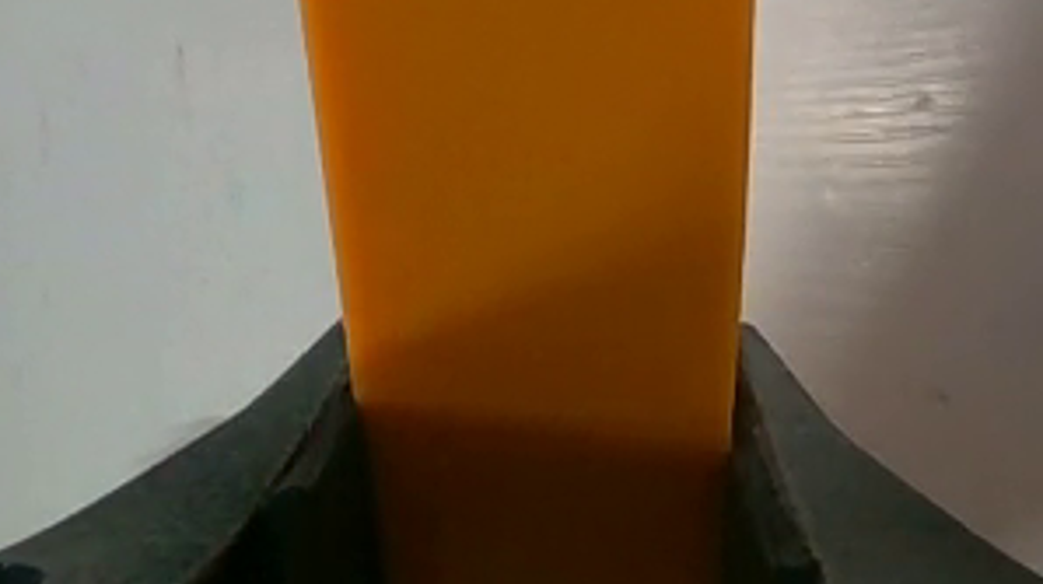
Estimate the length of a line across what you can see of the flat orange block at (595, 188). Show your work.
True size ≈ 3.1 cm
Edge pixels: (327, 188), (747, 188)
Size in the image = 747 - 327 = 420 px
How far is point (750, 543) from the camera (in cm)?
9.7
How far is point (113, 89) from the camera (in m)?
0.315
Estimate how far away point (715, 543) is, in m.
0.118
